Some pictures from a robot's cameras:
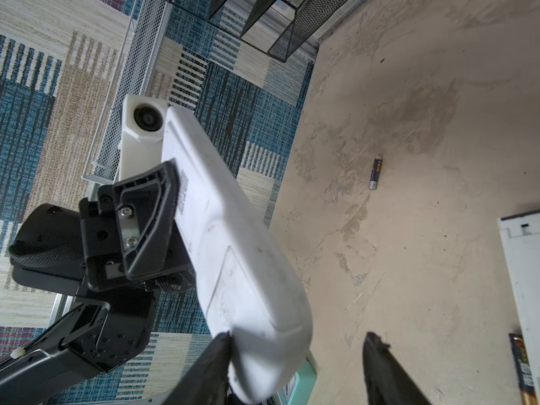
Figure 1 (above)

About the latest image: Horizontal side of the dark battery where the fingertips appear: left
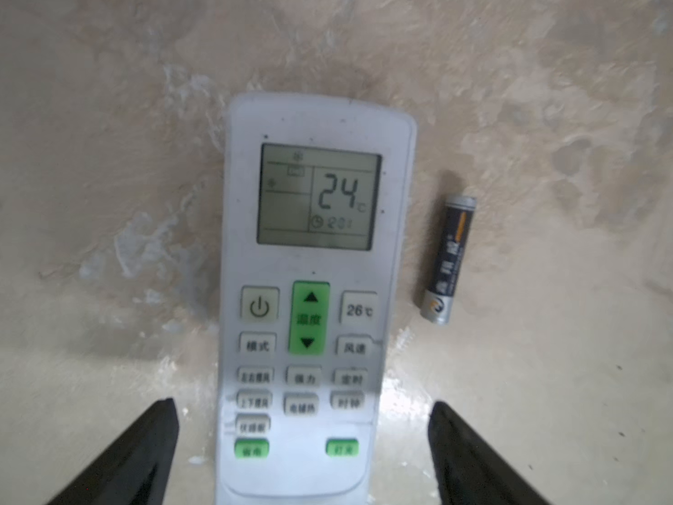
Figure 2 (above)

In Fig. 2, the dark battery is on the right.
